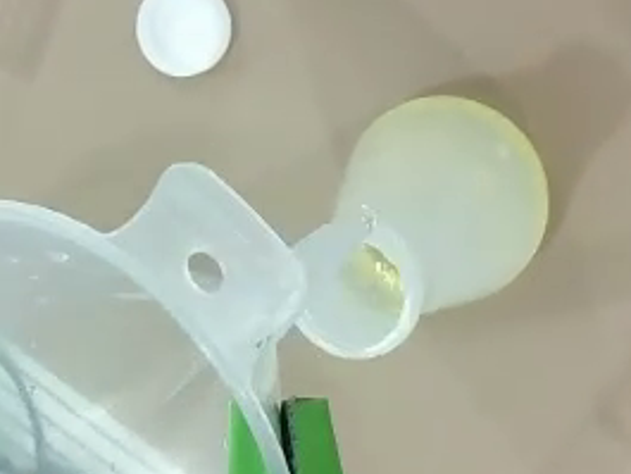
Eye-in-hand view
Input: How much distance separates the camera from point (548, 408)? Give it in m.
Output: 0.448 m
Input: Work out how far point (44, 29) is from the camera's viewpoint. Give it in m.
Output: 0.499 m
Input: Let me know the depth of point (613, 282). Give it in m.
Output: 0.421 m
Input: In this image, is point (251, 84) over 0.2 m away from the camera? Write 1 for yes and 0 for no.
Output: 1
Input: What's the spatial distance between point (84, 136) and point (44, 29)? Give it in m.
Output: 0.071 m
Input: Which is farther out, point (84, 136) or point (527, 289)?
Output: point (84, 136)
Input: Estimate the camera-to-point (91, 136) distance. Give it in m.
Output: 0.506 m
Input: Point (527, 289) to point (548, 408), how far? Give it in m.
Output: 0.068 m
